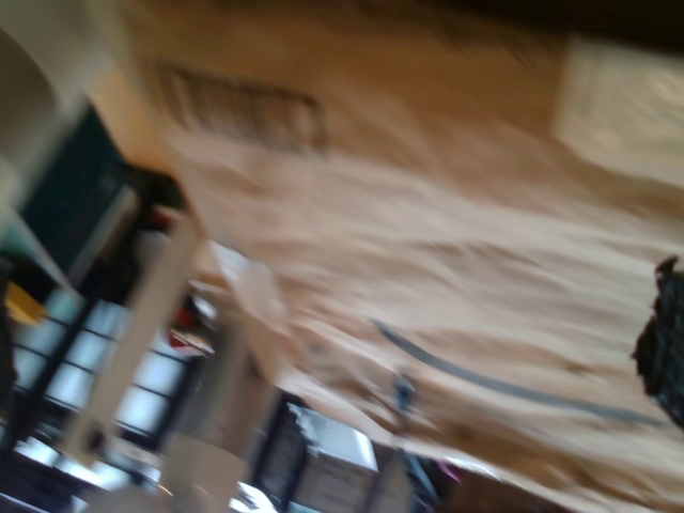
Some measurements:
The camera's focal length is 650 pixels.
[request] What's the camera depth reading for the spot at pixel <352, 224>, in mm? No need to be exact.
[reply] approximately 387 millimeters
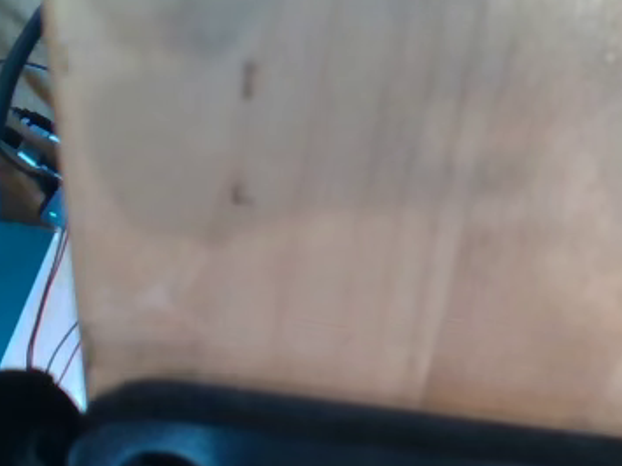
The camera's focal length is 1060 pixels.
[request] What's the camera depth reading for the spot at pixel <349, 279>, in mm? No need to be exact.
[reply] approximately 121 millimeters
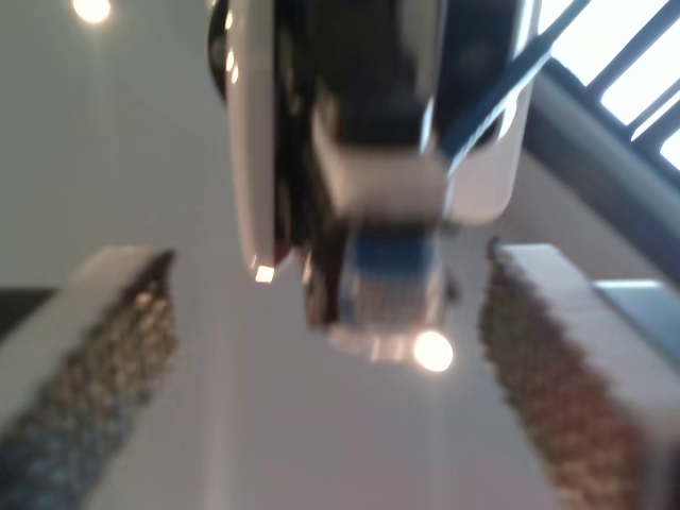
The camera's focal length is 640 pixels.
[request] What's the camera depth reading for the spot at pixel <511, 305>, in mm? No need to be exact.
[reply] approximately 102 millimeters
